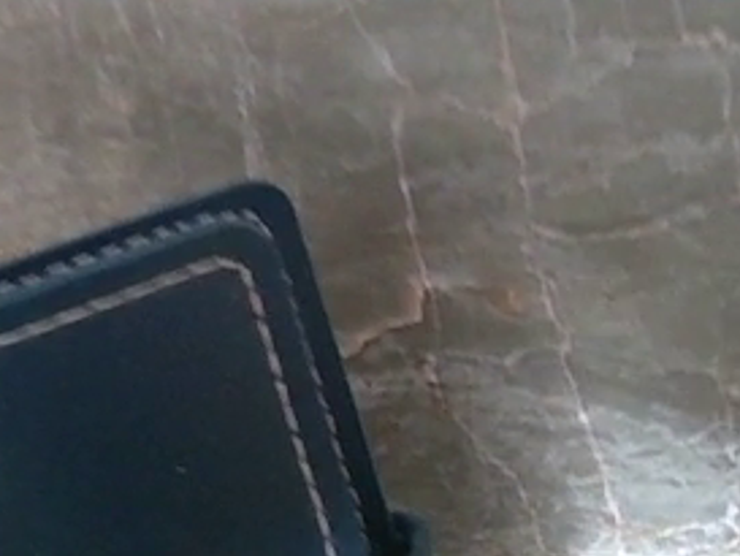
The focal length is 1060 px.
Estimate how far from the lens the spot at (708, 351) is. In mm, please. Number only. 120
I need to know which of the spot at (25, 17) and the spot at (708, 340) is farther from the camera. spot at (25, 17)
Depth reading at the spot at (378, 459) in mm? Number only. 140
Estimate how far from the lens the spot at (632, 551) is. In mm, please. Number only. 128
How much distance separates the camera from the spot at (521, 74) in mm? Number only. 122
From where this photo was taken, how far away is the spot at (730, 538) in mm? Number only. 123
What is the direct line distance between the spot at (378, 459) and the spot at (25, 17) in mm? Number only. 80
